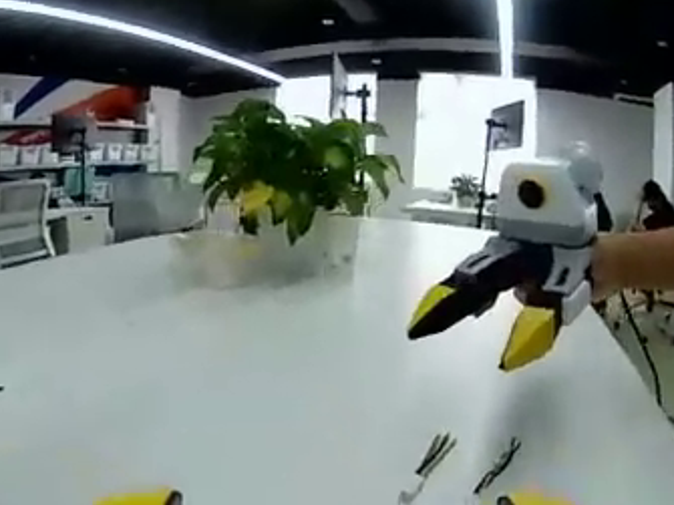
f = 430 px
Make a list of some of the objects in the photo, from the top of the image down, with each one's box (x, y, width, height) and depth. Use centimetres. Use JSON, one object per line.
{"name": "green potted plant", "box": [193, 99, 209, 144], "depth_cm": 67.6}
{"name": "computer monitor", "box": [50, 113, 41, 40], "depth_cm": 318.6}
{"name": "green potted plant", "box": [451, 175, 28, 32], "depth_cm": 397.3}

